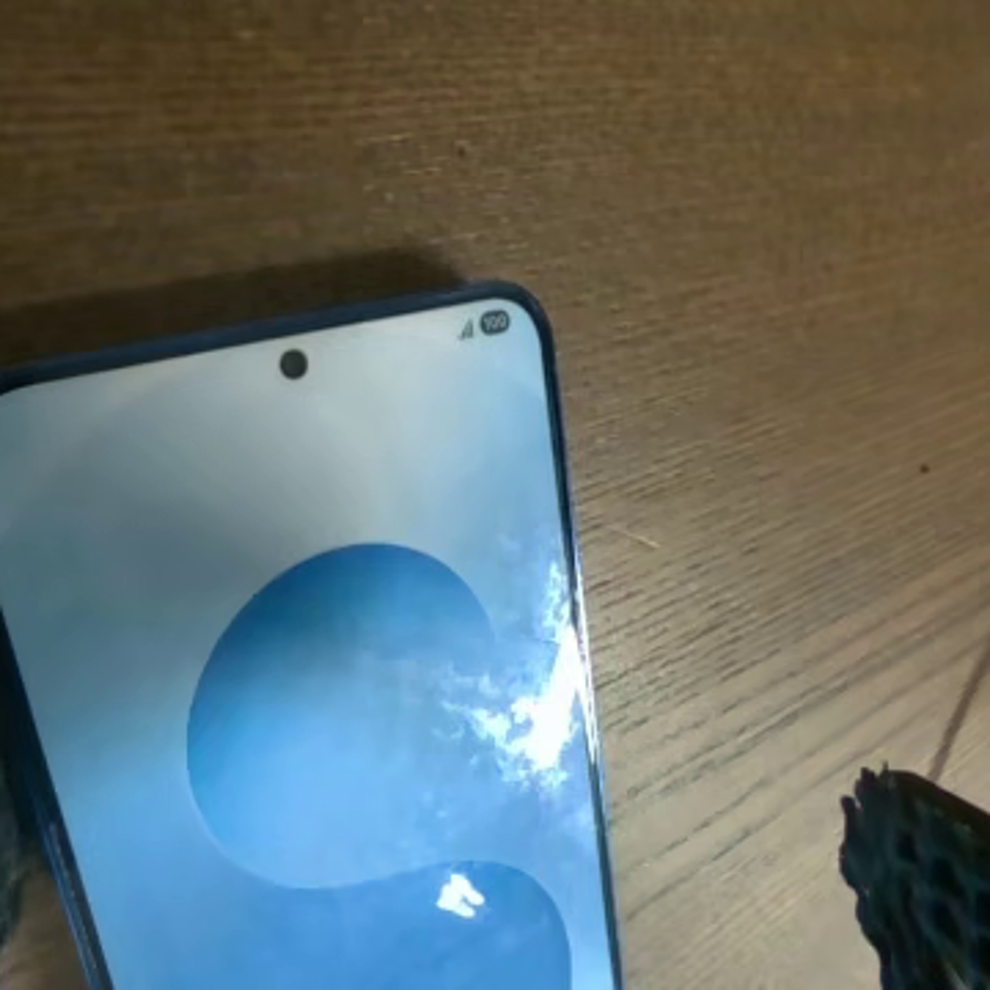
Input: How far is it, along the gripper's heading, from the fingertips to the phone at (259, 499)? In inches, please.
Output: About 0.7in
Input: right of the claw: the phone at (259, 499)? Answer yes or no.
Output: No
